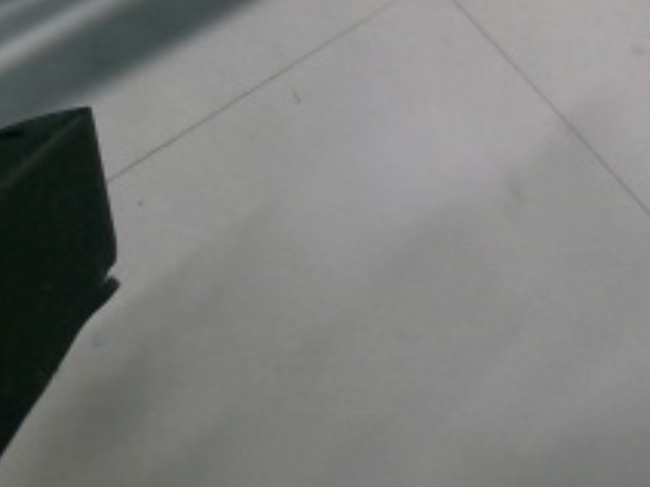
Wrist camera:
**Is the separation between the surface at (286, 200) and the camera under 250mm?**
yes

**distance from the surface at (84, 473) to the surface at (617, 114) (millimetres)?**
122

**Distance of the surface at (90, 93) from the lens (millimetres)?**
135

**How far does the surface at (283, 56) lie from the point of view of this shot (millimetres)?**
138

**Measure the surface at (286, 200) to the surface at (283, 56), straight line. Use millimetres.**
32

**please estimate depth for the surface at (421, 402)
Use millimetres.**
120

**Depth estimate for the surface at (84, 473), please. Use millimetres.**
117

